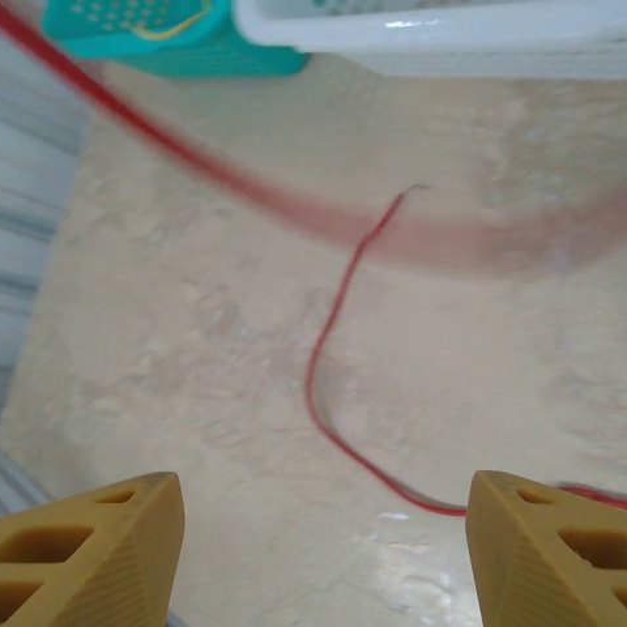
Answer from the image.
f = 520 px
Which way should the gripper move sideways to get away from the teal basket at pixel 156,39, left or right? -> right
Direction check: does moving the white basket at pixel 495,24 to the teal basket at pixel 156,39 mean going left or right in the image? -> left
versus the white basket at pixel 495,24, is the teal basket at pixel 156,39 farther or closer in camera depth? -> farther
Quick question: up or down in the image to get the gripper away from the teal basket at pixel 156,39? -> down
